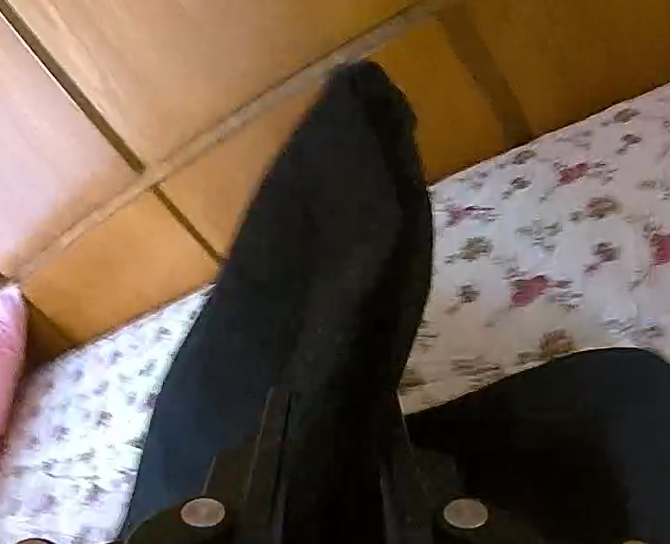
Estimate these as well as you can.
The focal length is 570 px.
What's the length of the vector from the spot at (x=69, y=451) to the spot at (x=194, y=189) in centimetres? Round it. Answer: Approx. 33 cm.
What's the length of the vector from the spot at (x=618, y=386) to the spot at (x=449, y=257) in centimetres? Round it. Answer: Approx. 20 cm.
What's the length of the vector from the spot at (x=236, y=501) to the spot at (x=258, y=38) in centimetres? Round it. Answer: Approx. 49 cm.
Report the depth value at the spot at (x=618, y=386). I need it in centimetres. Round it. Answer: Approx. 24 cm.
